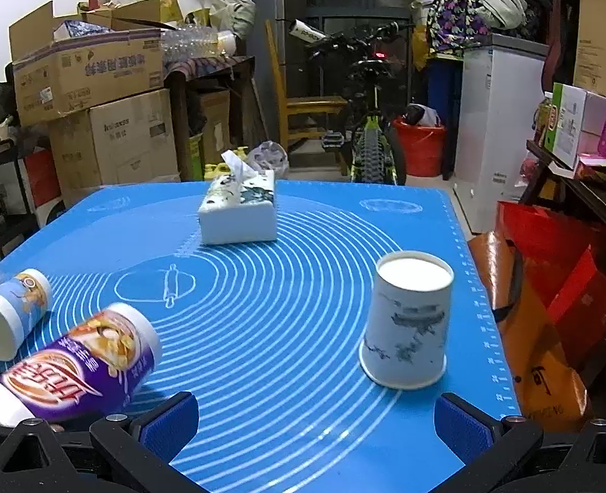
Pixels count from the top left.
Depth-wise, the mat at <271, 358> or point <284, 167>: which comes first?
The mat at <271, 358>.
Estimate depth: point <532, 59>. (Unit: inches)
43.2 inches.
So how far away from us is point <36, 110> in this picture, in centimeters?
92.7 centimeters.
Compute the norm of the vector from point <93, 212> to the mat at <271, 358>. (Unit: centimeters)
51.4 centimeters.
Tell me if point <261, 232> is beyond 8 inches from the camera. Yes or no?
Yes.
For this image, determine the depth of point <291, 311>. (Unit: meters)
0.343 meters.
